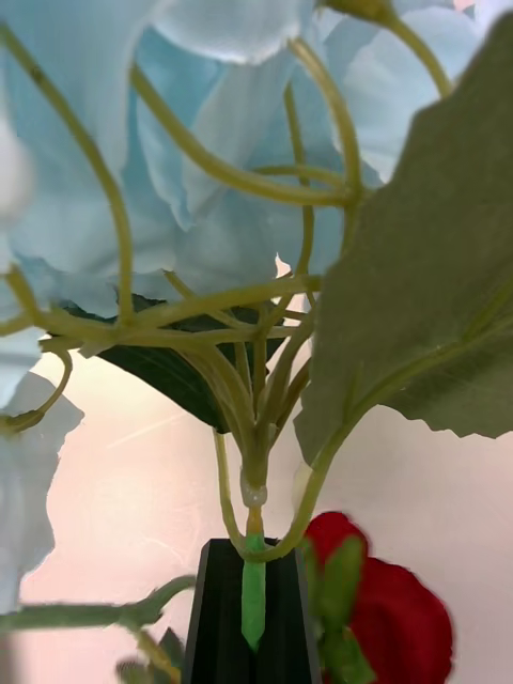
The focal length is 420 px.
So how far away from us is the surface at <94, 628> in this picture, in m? 0.273
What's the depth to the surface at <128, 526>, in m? 0.278
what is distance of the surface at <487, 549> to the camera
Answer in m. 0.277
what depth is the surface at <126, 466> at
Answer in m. 0.281
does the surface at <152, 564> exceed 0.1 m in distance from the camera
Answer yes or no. yes
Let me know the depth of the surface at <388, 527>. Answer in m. 0.278
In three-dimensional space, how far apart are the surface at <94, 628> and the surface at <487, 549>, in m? 0.266
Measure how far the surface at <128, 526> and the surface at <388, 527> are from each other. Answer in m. 0.173
